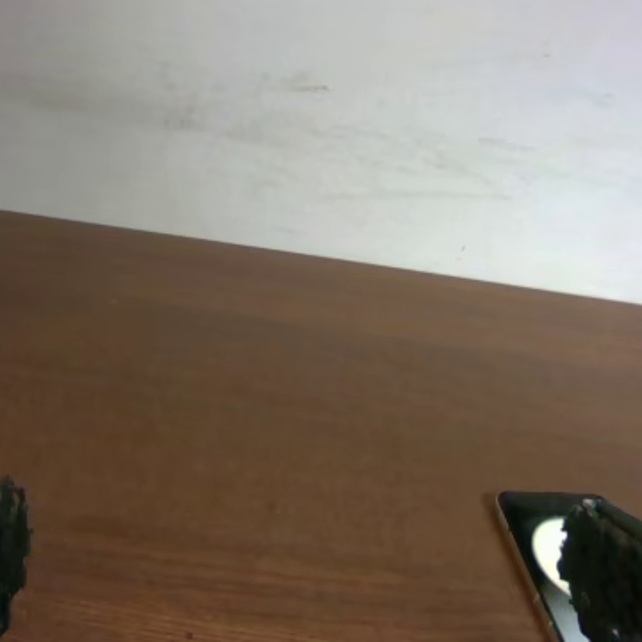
[request] How far ahead of the fingertips, along the approach axis, is the phone at 530,510? (in cm) Just the number.
[reply] 18.2
[request] How far should the hand move laterally to line up with the phone at 530,510? (in cm)
[reply] right 13.0
